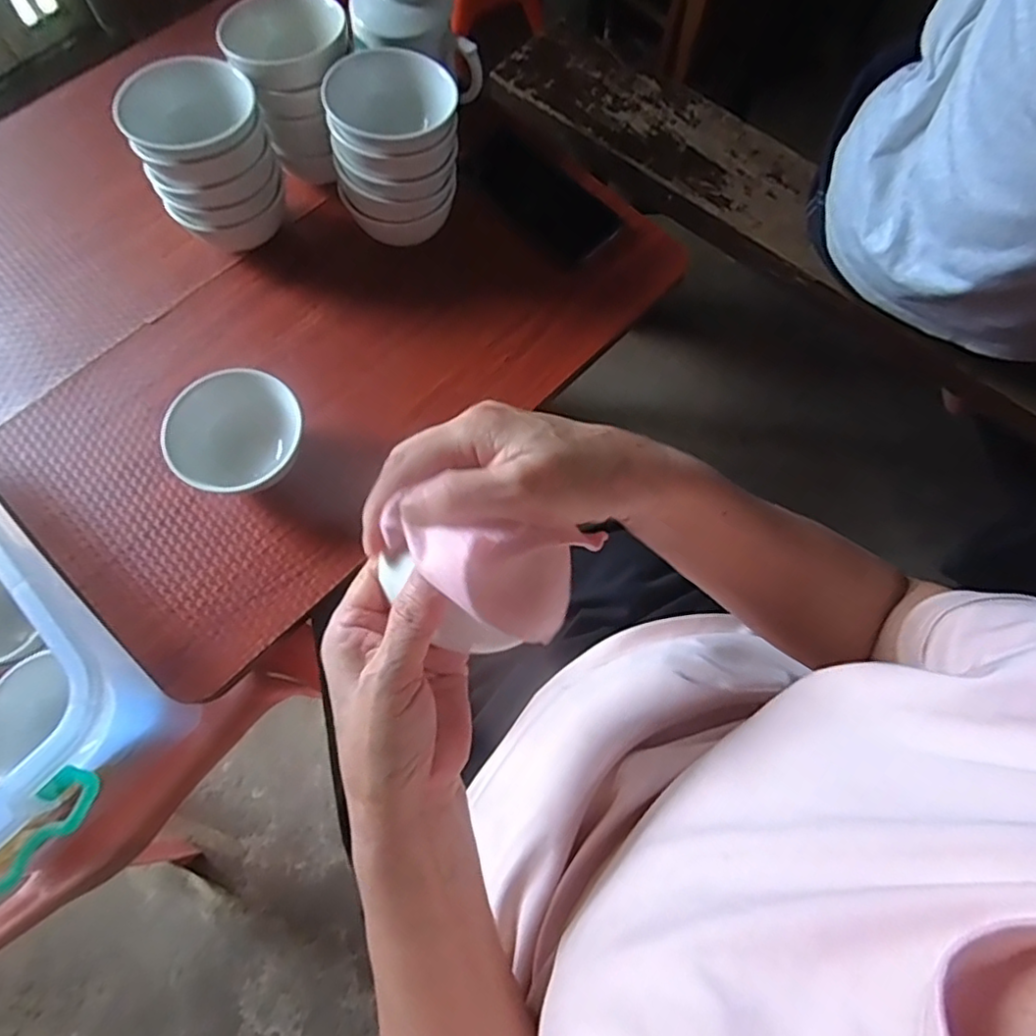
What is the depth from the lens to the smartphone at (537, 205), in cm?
60.4
